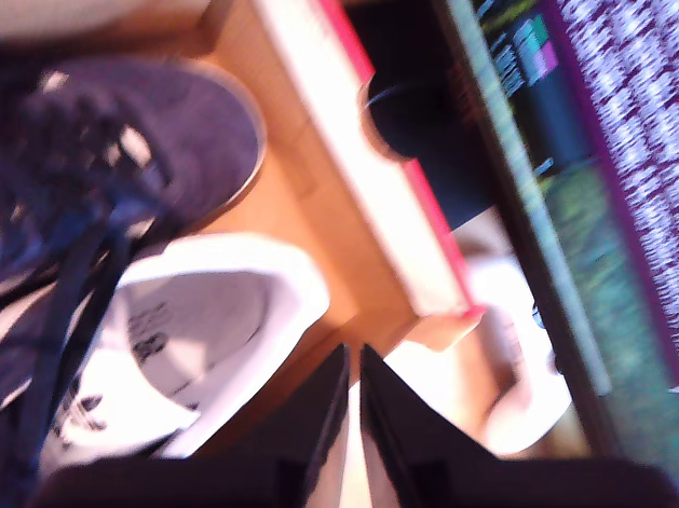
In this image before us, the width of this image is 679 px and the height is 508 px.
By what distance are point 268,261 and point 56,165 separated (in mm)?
85

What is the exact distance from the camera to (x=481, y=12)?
0.752ft

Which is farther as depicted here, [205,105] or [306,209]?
[306,209]

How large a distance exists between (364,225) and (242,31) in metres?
0.12

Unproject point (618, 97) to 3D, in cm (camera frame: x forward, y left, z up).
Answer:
(20.5, -11.6, 6.6)

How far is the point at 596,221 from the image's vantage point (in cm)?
23.2

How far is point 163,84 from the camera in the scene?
0.23 metres

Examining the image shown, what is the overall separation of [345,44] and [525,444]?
327 millimetres

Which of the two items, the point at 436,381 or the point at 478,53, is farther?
the point at 436,381

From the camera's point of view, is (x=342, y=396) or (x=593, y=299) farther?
(x=593, y=299)

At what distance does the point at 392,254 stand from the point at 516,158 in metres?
0.08

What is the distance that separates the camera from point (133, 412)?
0.18m

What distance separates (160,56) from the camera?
0.28 metres

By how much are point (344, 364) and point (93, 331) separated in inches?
4.07

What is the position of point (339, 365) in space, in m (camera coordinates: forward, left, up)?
(0.115, 0.000, -0.026)

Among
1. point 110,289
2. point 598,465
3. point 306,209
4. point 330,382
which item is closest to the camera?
point 598,465

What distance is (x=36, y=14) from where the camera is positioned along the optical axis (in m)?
0.19

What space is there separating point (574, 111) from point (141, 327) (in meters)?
0.24

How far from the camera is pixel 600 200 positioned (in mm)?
227

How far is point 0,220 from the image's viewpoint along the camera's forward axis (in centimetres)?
16.4

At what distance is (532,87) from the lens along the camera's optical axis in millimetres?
227

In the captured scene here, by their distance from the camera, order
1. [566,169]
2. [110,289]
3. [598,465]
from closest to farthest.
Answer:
[598,465] < [110,289] < [566,169]

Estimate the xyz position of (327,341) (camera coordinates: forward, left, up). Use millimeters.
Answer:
(317, 8, -57)
